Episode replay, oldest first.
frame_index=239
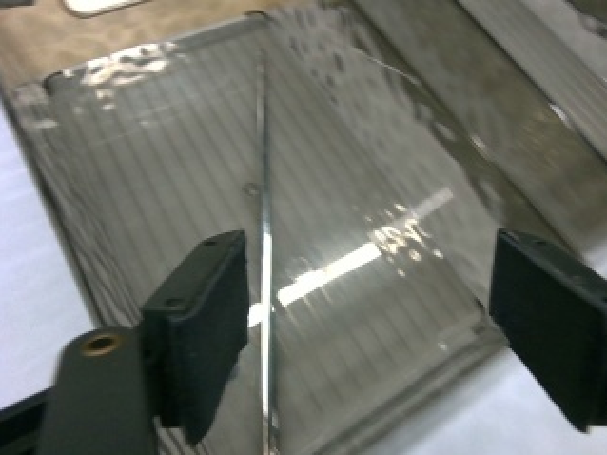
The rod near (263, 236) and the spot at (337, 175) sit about 57 mm from each other.
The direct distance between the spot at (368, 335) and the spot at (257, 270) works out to 64 mm.
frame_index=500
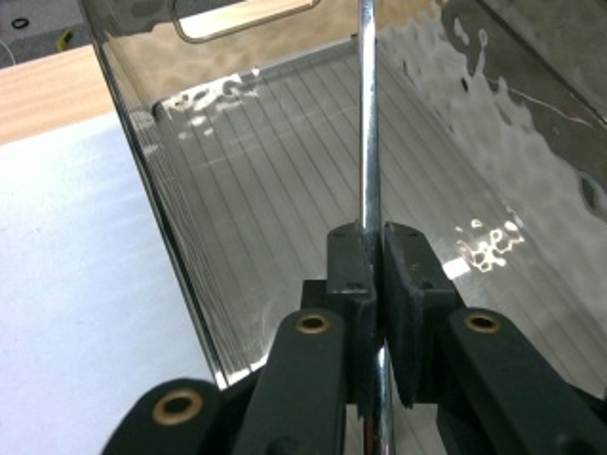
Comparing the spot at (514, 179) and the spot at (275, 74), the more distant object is the spot at (275, 74).
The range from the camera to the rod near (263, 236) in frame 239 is 220 mm.
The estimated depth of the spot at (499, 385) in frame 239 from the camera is 196 mm.
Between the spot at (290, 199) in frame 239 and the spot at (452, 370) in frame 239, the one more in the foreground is the spot at (452, 370) in frame 239.
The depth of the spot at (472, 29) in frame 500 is 183 mm.
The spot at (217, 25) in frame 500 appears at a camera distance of 239 mm.
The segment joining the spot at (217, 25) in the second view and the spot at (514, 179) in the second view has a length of 183 mm.
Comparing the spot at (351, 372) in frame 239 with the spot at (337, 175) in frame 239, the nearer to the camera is the spot at (351, 372) in frame 239.
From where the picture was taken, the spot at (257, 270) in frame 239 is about 212 mm away.
